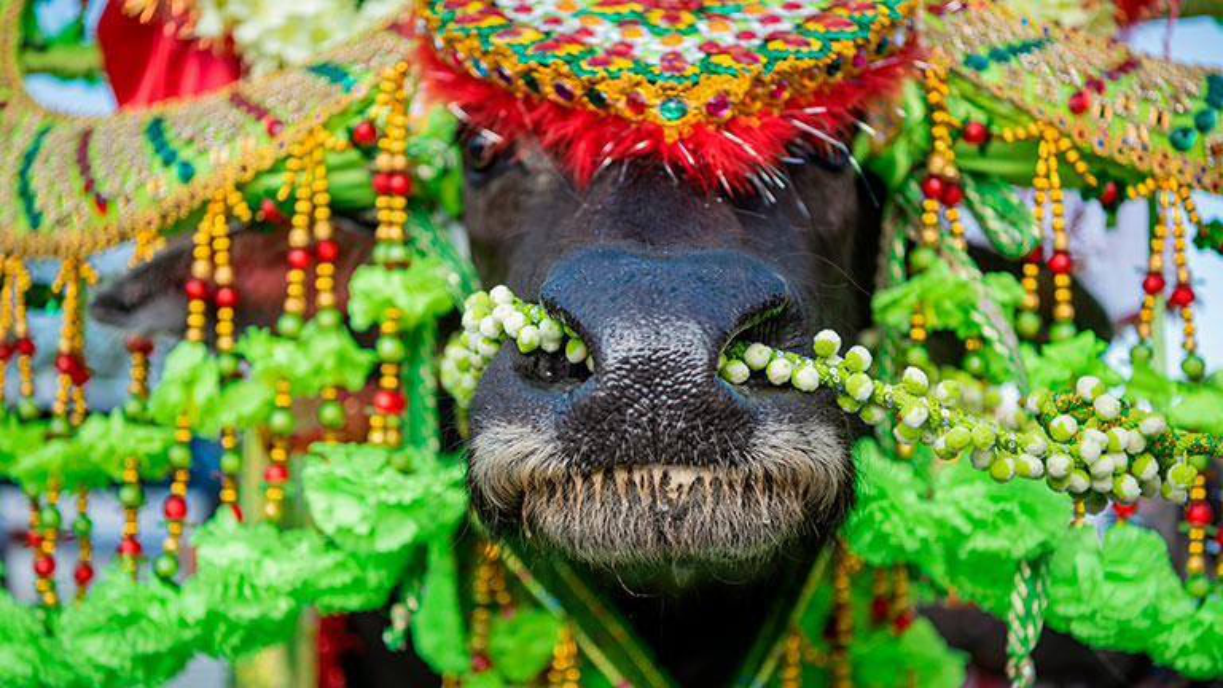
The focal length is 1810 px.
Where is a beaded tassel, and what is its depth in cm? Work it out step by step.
Pixel: (390, 244)
Opposite edges: (387, 445), (400, 62)
Size in pixels = √((400 − 387)² + (445 − 62)²) = 383 px
True size ≈ 24.0 cm
Distance = focal length × true size ÷ size in pixels = 1810 × 24.0 ÷ 383 = 113.4 cm
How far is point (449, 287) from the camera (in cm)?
116.2
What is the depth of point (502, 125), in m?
1.084
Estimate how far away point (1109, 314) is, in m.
1.329
